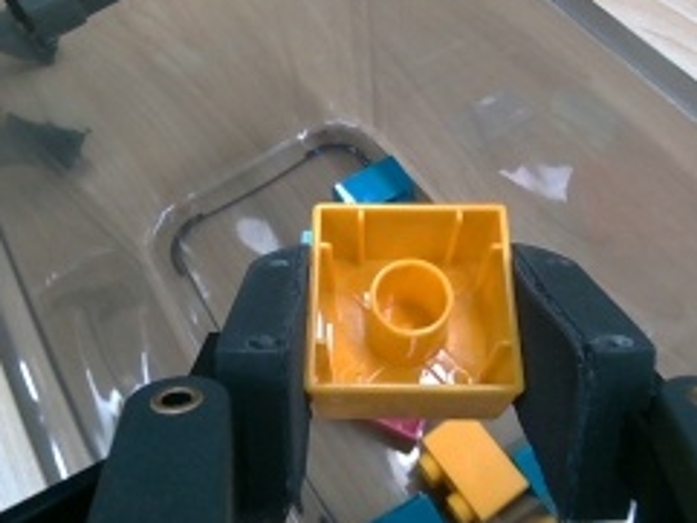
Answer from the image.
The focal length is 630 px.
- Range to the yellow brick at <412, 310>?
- 11.6 cm or so.
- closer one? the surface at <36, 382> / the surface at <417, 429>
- Going with the surface at <36, 382>.
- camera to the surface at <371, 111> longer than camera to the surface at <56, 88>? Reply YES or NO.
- YES.
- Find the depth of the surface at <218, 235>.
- Close to 29.3 cm.
